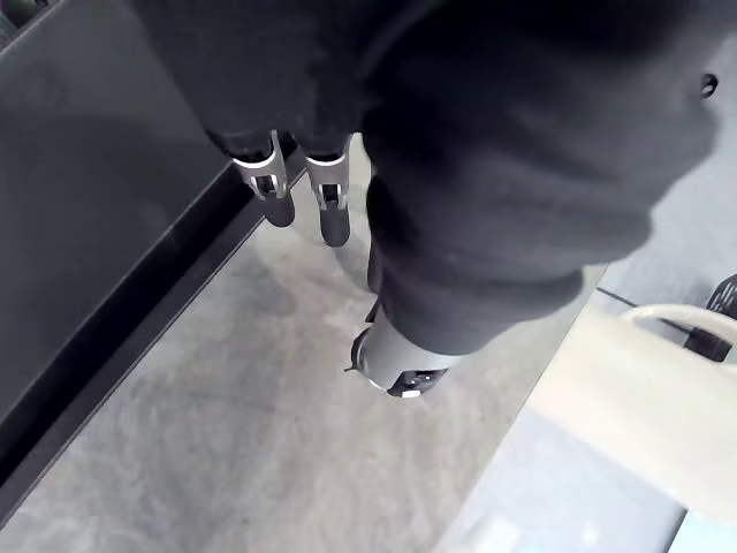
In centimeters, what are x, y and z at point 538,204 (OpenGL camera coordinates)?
(2.1, 1.1, -4.6)

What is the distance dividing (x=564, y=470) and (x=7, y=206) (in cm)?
29.3

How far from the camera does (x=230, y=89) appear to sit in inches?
2.62

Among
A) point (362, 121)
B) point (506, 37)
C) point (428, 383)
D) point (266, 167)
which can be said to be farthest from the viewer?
point (266, 167)

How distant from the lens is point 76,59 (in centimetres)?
17.6

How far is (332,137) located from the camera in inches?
3.15

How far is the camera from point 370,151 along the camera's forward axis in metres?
0.06

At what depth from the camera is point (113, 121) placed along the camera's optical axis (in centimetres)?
18.1

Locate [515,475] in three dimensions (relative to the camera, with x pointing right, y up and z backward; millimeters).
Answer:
(58, -79, -149)

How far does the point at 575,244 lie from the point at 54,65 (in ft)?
0.83

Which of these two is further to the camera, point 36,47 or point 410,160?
point 36,47

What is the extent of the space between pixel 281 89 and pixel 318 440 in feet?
0.32

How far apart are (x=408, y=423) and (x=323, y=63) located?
3.84 inches

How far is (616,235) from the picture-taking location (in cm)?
5.1

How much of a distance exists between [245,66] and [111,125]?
0.569ft

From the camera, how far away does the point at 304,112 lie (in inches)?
2.60

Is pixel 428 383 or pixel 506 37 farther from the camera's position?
pixel 428 383

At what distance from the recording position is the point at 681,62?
0.04 meters

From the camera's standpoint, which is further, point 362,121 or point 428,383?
point 428,383

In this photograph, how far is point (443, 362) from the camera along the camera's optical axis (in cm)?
8.3

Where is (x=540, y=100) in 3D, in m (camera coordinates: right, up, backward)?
(0.018, 0.021, -0.039)

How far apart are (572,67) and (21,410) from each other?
204 mm

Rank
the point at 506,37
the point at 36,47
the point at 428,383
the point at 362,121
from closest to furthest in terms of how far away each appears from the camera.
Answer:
1. the point at 506,37
2. the point at 362,121
3. the point at 428,383
4. the point at 36,47
